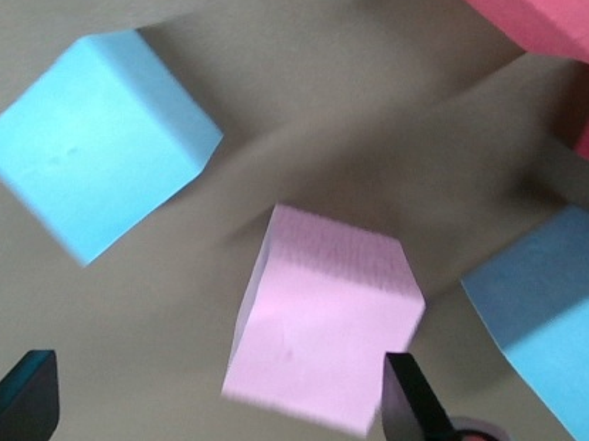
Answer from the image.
(1) Spin the picture a full turn in its own plane. Which side of the light blue block at pixel [105, 136] is the pink block at pixel [332, 299] on then, left or right?
Solution: Right.
(2) Going to the light blue block at pixel [105, 136] after the pink block at pixel [332, 299], would the gripper head right or left?
Solution: Left.
